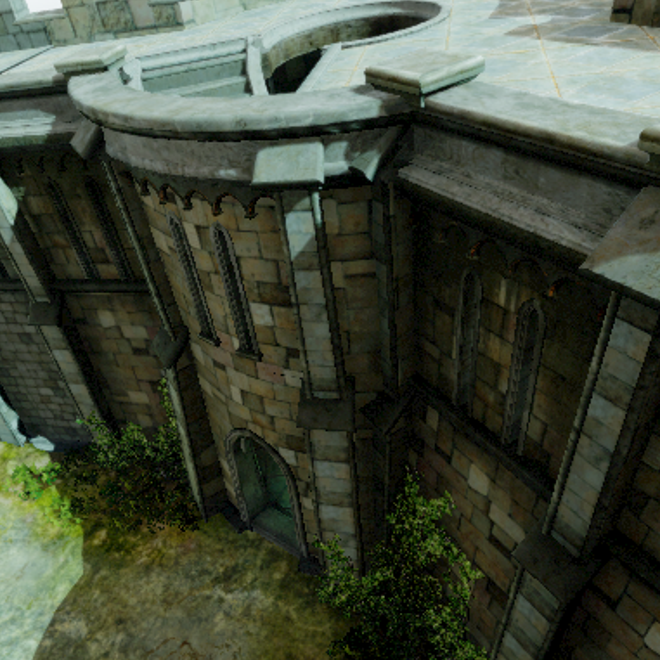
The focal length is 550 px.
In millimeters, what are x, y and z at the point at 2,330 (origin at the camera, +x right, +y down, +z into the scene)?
(-9103, 29, 14781)

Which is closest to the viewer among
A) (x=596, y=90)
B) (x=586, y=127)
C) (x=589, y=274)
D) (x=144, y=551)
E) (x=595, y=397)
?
(x=589, y=274)

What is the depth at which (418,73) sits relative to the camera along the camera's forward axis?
622 centimetres

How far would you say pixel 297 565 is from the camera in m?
13.2

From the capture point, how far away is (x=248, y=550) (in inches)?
537

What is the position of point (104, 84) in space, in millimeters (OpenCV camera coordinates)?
(-3704, -3978, 9124)

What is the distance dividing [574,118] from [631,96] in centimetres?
119

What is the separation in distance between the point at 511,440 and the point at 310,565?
7.03m

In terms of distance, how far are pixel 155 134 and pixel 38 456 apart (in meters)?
13.3

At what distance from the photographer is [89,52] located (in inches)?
396

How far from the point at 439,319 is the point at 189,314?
496 centimetres

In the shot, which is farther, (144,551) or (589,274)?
(144,551)

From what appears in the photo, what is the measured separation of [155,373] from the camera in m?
14.5

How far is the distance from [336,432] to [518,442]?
3141 millimetres

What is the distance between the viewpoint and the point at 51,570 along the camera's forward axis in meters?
13.5

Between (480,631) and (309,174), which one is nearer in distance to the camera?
(309,174)

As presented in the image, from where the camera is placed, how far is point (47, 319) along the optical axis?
13.4 m

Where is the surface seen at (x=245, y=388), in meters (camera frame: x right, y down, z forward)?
(-1.68, 1.18, 10.65)

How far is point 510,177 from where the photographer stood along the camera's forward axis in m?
5.94

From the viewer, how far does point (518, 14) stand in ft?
31.1

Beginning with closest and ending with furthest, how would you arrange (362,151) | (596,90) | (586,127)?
(586,127)
(596,90)
(362,151)

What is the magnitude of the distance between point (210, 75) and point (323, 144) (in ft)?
16.9

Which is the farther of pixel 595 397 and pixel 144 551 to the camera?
pixel 144 551
